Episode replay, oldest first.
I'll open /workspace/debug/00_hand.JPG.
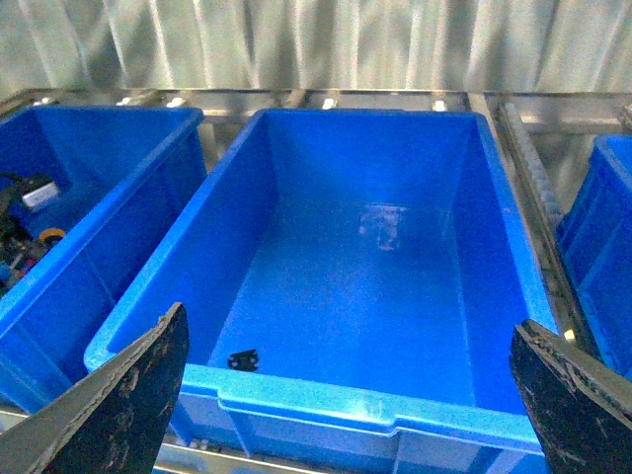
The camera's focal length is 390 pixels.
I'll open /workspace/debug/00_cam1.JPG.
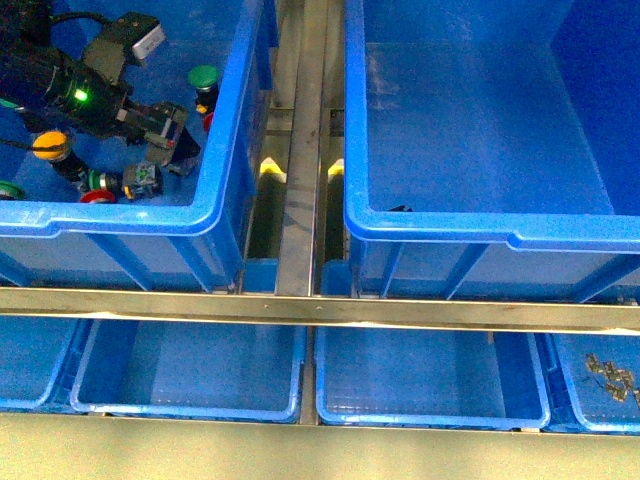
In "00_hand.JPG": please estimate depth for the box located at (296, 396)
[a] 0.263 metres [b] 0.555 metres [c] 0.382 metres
a
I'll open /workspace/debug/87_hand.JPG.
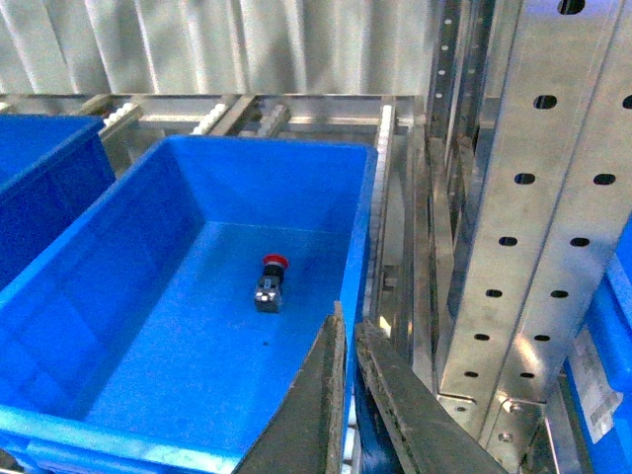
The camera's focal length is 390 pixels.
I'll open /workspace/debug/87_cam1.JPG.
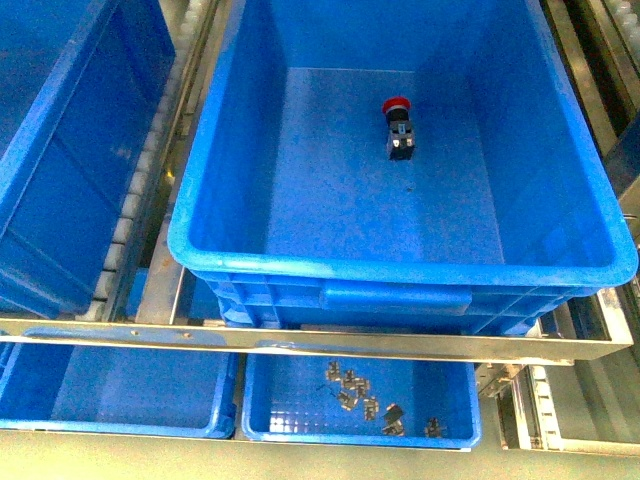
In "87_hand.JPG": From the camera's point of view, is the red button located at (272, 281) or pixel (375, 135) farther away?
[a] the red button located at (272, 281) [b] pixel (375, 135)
b
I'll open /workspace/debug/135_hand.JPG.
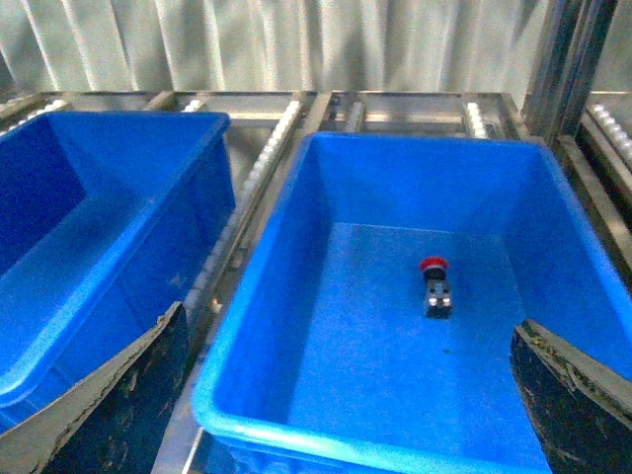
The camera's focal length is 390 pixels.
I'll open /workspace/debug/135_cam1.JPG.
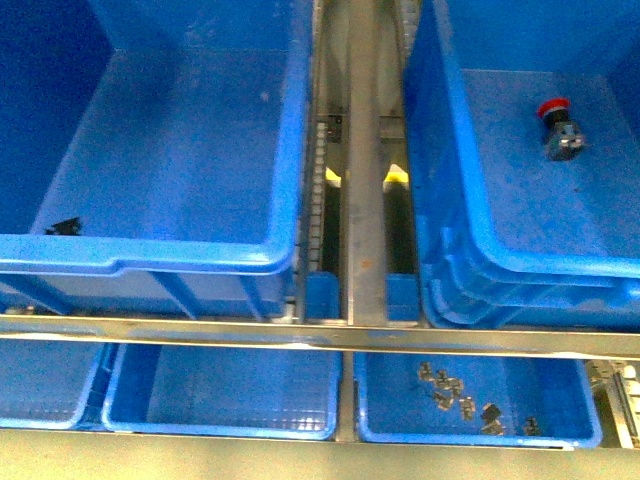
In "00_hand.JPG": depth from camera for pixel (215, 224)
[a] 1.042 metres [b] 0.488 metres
b
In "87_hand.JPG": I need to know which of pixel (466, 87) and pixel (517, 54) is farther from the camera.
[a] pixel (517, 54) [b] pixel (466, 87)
b
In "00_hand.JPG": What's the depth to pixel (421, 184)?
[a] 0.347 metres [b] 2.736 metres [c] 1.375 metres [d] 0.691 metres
d
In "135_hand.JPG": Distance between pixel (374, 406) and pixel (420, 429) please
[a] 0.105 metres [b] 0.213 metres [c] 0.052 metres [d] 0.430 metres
c
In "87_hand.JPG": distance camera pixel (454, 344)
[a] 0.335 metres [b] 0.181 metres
a
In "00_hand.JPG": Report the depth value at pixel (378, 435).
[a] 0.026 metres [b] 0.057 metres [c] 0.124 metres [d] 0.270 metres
d
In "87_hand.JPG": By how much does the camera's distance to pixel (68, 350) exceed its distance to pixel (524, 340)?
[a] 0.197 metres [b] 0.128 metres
b
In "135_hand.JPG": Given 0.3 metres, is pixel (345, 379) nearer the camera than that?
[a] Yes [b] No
b
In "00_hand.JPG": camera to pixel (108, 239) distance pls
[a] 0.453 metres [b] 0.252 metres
a
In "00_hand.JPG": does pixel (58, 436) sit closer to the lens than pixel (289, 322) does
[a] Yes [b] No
a
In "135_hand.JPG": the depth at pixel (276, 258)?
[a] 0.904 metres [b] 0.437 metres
b
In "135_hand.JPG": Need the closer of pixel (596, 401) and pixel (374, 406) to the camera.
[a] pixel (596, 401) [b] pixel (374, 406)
a
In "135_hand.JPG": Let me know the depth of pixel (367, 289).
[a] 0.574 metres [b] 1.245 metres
a
